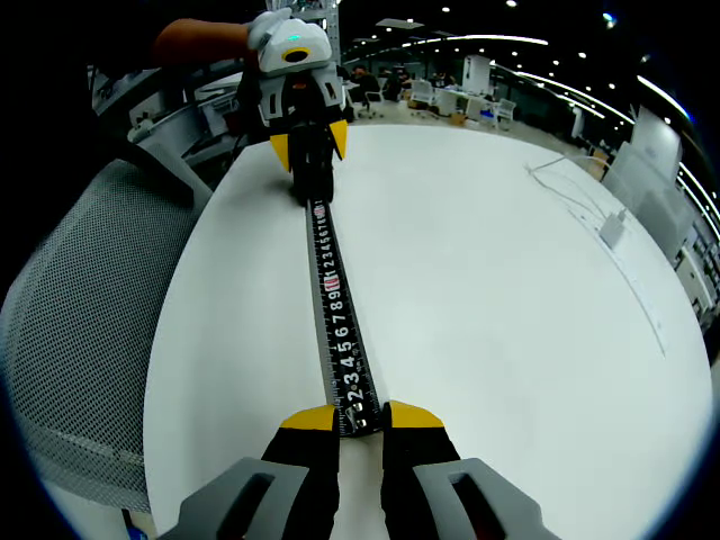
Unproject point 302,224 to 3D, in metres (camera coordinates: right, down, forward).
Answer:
(-0.061, -0.065, 0.234)

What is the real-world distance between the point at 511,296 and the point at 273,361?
18.9cm

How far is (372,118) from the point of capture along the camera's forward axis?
9.332 ft

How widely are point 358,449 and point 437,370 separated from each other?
6.8 centimetres

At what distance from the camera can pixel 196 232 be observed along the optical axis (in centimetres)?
24.3

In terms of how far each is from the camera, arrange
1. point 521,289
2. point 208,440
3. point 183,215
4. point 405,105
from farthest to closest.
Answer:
point 405,105 → point 183,215 → point 521,289 → point 208,440

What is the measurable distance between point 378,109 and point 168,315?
4.424 meters

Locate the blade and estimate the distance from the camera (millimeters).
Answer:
(339, 326), 153 millimeters

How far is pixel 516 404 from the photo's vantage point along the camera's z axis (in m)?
0.118

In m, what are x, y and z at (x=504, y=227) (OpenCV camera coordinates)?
(0.162, -0.068, 0.230)

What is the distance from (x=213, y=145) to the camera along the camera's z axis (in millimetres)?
821

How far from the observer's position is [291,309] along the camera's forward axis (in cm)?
16.9

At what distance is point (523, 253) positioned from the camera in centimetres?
20.4

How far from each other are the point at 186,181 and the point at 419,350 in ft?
1.293

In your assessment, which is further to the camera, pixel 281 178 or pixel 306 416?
pixel 281 178

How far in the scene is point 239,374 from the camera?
13.7 cm

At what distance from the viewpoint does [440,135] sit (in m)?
0.457

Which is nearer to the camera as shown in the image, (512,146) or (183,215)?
(183,215)
